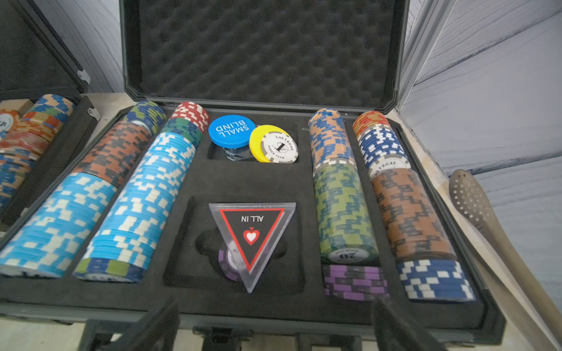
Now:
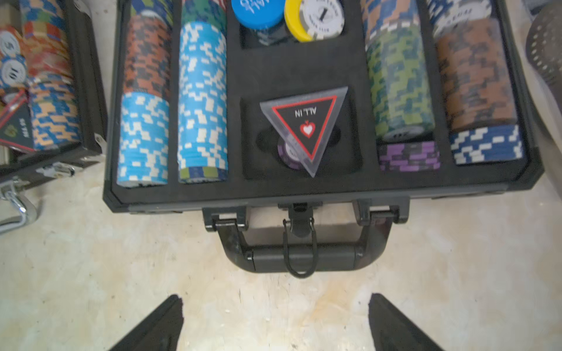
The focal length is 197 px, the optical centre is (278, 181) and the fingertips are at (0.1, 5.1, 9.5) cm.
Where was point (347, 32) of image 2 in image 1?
[299, 162]
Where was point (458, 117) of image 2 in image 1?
[400, 245]
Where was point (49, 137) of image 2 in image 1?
out of view
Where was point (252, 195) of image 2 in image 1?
[162, 308]
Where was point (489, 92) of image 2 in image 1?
[422, 225]
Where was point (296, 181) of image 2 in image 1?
[226, 296]
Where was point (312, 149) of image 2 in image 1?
[251, 259]
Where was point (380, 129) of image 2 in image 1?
[323, 246]
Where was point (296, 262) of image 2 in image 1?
out of view
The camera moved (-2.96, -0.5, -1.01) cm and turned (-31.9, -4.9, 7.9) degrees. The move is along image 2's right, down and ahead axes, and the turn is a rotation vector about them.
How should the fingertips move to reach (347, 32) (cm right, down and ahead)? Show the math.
In image 1: (299, 162)
Lens distortion: small
Without the rotation = (299, 162) rotated by (31.9, 4.9, -7.9) degrees = (312, 24)
Shift in x = 312 - 347 = -35 px
Pixels from centre = 312 - 278 = 34 px
Depth = (focal length · move right - pixels from centre · move ahead) / shift = (197 · (-2.96) - 34 · (-1.01)) / (-35) = (-583.12 - (-34.34)) / (-35) = -548.78 / (-35) = 15.7 cm
Right of the camera ≈ 5.5 cm
Down from the camera ≈ -11.1 cm
From the fingertips = (right, down, depth) - fingertips = (5.5, -11.1, 15.7) - (0.1, 5.1, 9.5) = (5.4, -16.2, 6.2) cm
Between the fingers? no
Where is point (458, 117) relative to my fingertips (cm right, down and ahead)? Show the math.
In image 1: (400, 245)
Lens distortion: small
Without the rotation = (400, 245) rotated by (31.9, 4.9, -7.9) degrees = (425, 113)
Shift in x = 425 - 458 = -33 px
Pixels from centre = 425 - 278 = 147 px
Depth = (focal length · move right - pixels from centre · move ahead) / shift = (197 · (-2.96) - 147 · (-1.01)) / (-33) = (-583.12 - (-148.47)) / (-33) = -434.65 / (-33) = 13.2 cm
Right of the camera ≈ 12.1 cm
Down from the camera ≈ -4.0 cm
From the fingertips = (right, down, depth) - fingertips = (12.1, -4.0, 13.2) - (0.1, 5.1, 9.5) = (12.0, -9.1, 3.7) cm
Between the fingers? no
